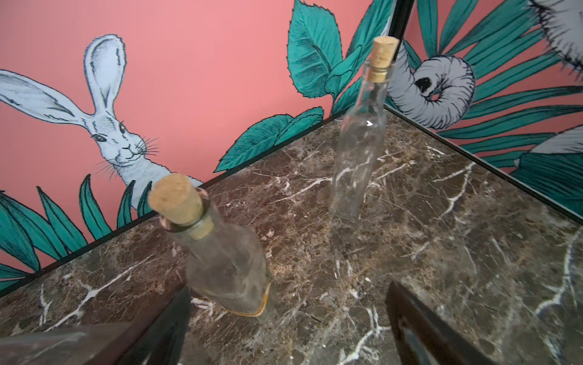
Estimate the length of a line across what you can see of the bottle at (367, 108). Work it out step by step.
Real size ~ 26.6 cm
Opposite edges: (345, 218), (382, 36)
Apparent size = sqrt((382 - 345)**2 + (218 - 36)**2) = 186 px
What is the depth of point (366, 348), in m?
0.273
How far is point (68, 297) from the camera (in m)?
0.338
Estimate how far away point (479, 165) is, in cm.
43.8
